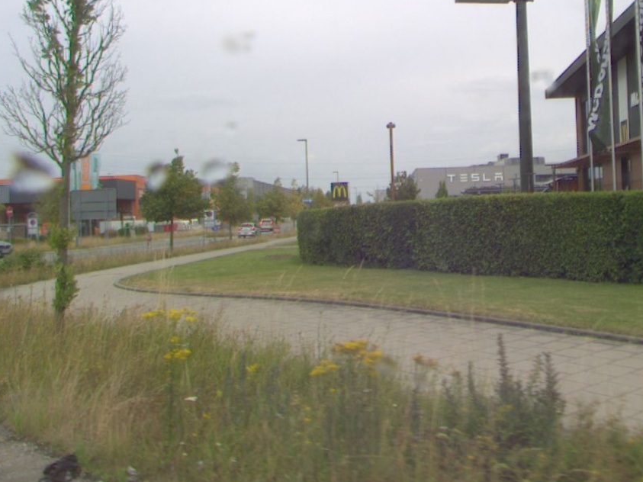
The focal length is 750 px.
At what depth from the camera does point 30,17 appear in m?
8.37

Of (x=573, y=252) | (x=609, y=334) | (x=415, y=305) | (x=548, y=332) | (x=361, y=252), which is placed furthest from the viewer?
(x=361, y=252)

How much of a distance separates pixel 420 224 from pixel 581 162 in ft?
101

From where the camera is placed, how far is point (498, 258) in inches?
590

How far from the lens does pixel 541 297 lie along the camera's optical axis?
36.4 ft

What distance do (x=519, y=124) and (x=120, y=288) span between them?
138 ft

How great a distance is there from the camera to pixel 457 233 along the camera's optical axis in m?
15.7

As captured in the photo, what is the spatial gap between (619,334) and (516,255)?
676 centimetres

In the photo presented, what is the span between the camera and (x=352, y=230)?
62.8ft

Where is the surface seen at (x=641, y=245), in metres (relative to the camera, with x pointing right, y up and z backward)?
(5.42, -0.08, -12.14)

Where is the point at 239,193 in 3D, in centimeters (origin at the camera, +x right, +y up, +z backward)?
(-534, 309, -5117)

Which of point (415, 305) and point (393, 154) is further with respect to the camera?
point (393, 154)

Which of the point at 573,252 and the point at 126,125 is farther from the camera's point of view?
the point at 573,252

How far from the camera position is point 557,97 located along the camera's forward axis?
50109mm

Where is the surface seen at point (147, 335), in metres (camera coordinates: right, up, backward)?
(-1.87, -0.98, -8.60)

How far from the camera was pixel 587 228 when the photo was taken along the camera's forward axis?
13.0 meters

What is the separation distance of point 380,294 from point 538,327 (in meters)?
3.81

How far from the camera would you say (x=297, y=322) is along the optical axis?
402 inches

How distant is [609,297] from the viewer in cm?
1071

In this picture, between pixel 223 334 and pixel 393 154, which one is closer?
pixel 223 334

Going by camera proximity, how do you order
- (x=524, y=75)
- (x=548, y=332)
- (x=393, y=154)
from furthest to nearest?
(x=524, y=75), (x=393, y=154), (x=548, y=332)

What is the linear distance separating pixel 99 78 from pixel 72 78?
0.44 meters

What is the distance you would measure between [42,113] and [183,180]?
31.2 m
